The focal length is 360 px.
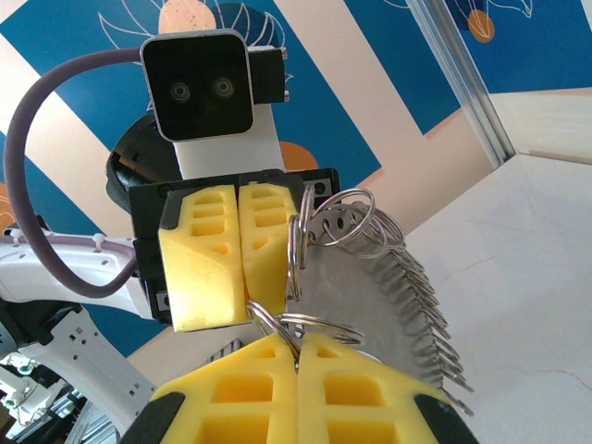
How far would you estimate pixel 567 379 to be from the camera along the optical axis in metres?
0.364

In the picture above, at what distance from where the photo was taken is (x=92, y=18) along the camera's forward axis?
62.3 cm

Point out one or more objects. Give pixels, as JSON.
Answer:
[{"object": "grey keyring", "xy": [370, 296]}]

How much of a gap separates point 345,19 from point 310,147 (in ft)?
0.809

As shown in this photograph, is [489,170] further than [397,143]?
Yes

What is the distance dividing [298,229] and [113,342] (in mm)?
845

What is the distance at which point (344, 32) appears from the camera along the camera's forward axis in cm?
68.9

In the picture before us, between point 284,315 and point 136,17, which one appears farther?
point 136,17

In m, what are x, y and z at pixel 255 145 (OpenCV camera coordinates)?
(-0.018, -0.036, 0.173)

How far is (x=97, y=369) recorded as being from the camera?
1.434 ft

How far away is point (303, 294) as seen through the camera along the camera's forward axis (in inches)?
4.30

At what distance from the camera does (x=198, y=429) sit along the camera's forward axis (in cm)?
5.6

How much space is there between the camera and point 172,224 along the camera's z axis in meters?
0.118

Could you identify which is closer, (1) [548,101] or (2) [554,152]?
(1) [548,101]

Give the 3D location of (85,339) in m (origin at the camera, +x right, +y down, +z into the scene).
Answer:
(-0.249, 0.140, 0.431)

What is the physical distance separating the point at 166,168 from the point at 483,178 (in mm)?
709

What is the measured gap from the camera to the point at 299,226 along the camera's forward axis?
0.112 meters

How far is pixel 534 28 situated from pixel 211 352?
0.868 metres
